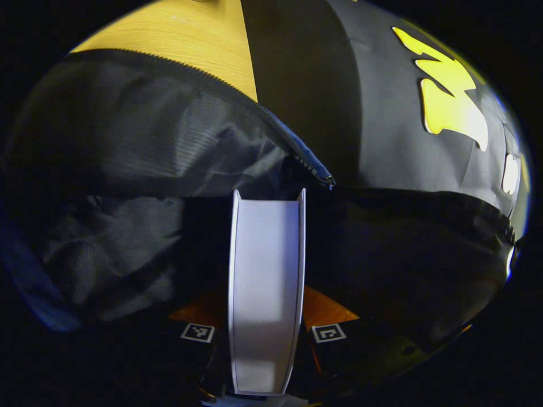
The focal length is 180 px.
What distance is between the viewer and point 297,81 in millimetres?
224

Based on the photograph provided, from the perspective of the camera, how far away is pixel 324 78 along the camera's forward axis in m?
0.208

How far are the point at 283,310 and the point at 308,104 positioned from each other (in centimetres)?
30.6

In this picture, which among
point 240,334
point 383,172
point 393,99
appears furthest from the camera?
point 383,172

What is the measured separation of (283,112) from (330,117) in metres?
0.081

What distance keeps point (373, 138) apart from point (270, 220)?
0.885 feet

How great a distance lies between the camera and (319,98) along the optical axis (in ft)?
0.770

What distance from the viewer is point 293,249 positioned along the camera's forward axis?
0.288 feet

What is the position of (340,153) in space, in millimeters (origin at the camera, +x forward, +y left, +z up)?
(289, -122, 100)

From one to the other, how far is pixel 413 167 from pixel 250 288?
35.7 cm

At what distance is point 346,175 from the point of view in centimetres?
31.2

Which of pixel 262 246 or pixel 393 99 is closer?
pixel 262 246

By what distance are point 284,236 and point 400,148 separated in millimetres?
299

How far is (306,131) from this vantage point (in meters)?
0.284

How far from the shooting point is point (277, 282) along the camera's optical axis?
80 mm

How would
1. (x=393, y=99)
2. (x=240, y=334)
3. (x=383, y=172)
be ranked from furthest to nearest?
(x=383, y=172)
(x=393, y=99)
(x=240, y=334)

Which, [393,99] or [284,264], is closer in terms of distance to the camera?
[284,264]

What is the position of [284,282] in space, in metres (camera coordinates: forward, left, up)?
(0.081, -0.007, -0.044)

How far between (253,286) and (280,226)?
38 millimetres

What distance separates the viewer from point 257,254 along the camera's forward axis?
8.5 cm

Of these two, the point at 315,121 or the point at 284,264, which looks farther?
the point at 315,121

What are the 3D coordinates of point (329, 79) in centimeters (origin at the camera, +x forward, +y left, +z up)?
(20.6, -9.3, 22.1)

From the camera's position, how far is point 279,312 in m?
0.075
